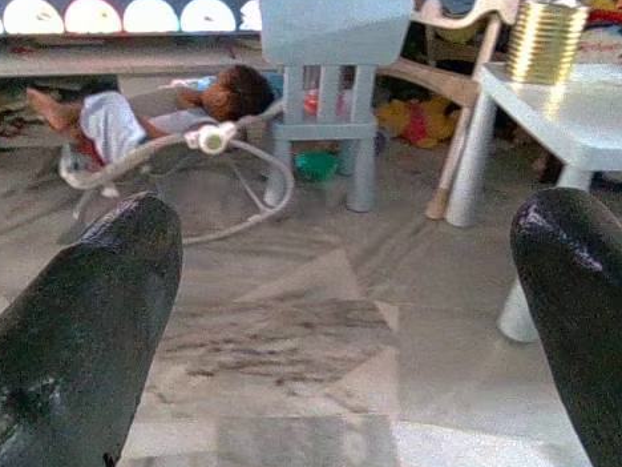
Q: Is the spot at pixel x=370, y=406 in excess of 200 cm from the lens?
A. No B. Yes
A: A
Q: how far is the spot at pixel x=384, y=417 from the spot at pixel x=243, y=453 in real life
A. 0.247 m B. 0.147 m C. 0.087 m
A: A
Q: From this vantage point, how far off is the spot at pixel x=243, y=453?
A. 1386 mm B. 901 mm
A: B
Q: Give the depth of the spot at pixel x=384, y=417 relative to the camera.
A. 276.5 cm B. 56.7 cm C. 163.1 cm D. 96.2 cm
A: D
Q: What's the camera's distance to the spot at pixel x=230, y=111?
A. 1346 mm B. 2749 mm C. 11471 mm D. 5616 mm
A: A
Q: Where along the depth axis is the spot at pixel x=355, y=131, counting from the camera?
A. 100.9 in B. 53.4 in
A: B
